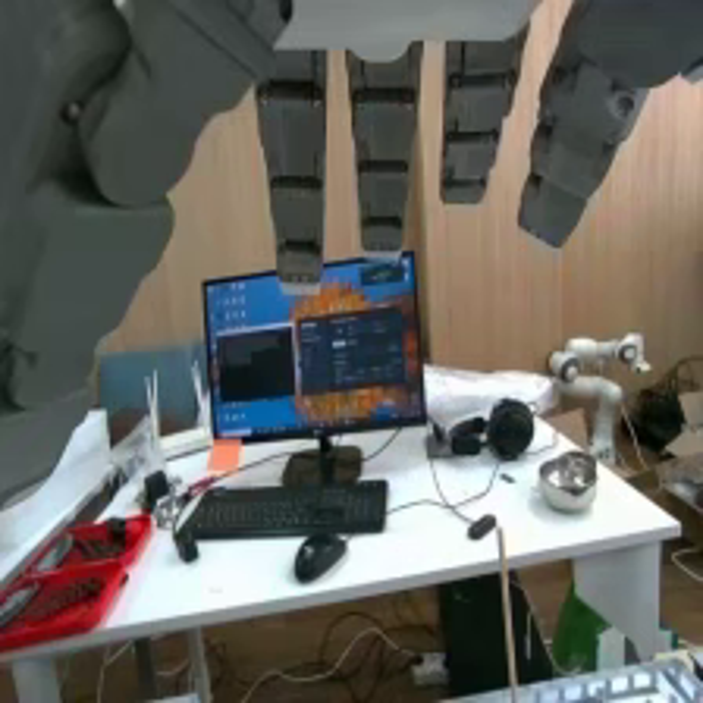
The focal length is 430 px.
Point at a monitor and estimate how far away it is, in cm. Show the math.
Location: (346, 356)
Edge pixels: (207, 362), (420, 341)
Apparent span = √((420 − 207)² + (362 − 341)²) = 214 px
Real span ≈ 54.5 cm
Distance = focal length × real span ÷ apparent span = 430 × 54.5 ÷ 214 = 109.5 cm
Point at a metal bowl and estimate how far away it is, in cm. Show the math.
Location: (566, 481)
Edge pixels: (568, 453), (568, 509)
Apparent span = 509 − 453 = 56 px
Real span ≈ 10.8 cm
Distance = focal length × real span ÷ apparent span = 430 × 10.8 ÷ 56 = 82.9 cm
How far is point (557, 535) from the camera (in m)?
0.776
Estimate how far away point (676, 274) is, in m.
2.839
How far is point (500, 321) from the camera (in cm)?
269.7
